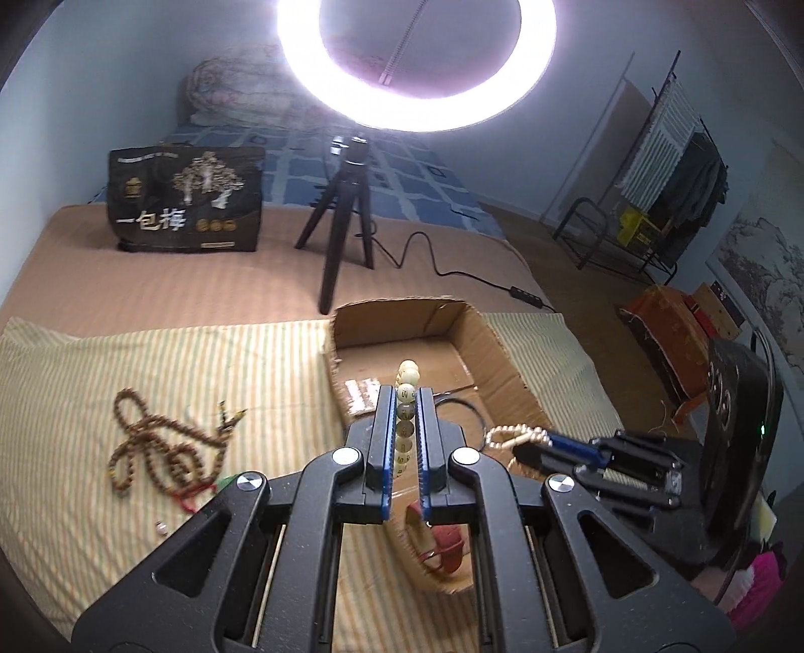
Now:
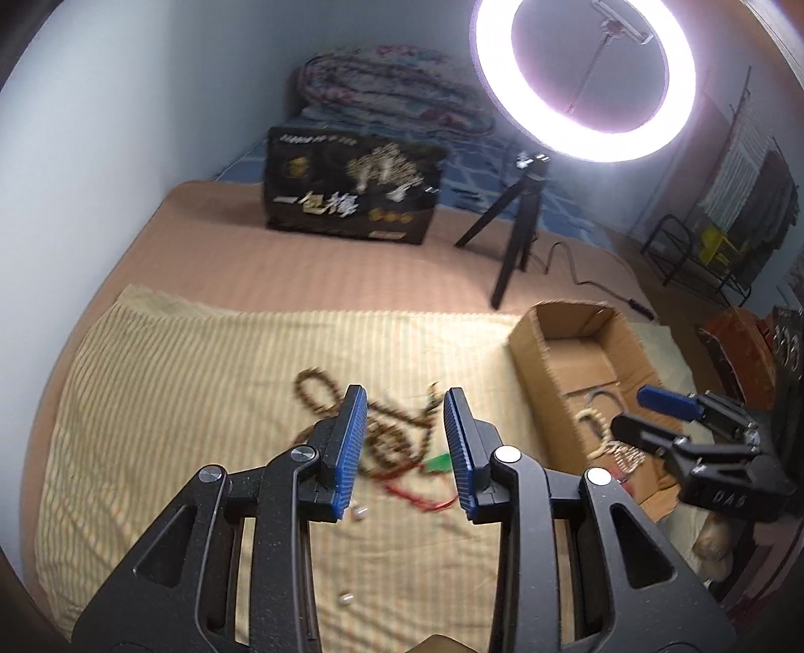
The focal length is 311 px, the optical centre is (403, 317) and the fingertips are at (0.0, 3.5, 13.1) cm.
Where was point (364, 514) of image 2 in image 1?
[165, 530]
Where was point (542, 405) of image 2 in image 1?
[346, 422]
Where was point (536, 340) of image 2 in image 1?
[330, 350]
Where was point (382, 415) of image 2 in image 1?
[181, 434]
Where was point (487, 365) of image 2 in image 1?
[296, 377]
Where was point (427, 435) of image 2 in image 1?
[221, 455]
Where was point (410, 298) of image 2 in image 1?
[228, 309]
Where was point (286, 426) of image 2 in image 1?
[106, 444]
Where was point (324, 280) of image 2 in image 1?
[153, 298]
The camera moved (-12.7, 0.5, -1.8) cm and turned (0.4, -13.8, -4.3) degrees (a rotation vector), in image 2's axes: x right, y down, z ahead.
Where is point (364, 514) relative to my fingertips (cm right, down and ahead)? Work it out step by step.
Same point in image 1: (165, 530)
Lens distortion: too large to triangulate
Depth ≈ 20.1 cm
Right of the camera ≈ -3.0 cm
Down from the camera ≈ 15.0 cm
Offset = (right, down, depth) − fingertips = (-3.0, 15.0, 20.1) − (0.0, 3.5, 13.1) = (-3.0, 11.5, 7.0) cm
Between the fingers? no
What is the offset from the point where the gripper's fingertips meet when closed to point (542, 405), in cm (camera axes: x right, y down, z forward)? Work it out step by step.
Same point in image 1: (346, 422)
Lens distortion: too large to triangulate
Depth ≈ 26.9 cm
Right of the camera ≈ 13.5 cm
Down from the camera ≈ 8.5 cm
Offset = (right, down, depth) − fingertips = (13.5, 8.5, 26.9) − (0.0, 3.5, 13.1) = (13.5, 5.0, 13.8) cm
Between the fingers? no
